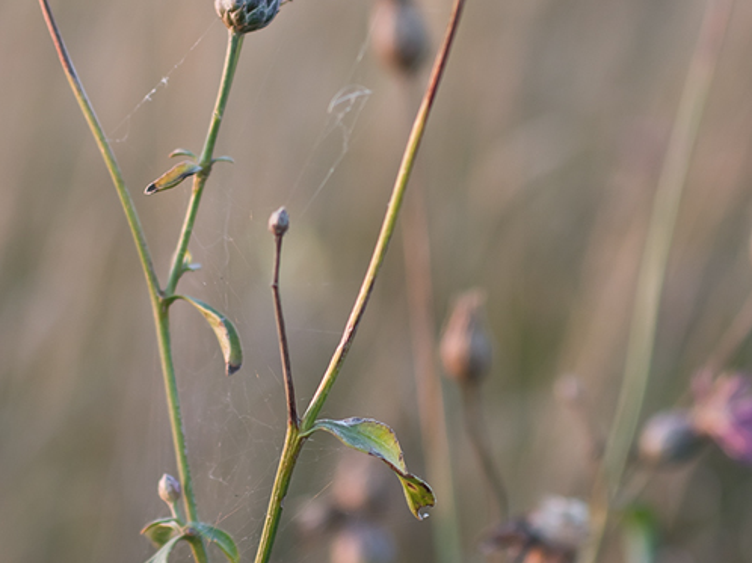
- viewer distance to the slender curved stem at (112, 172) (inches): 7.2
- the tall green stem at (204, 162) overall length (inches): 1.2
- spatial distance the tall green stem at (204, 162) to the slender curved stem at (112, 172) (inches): 0.4
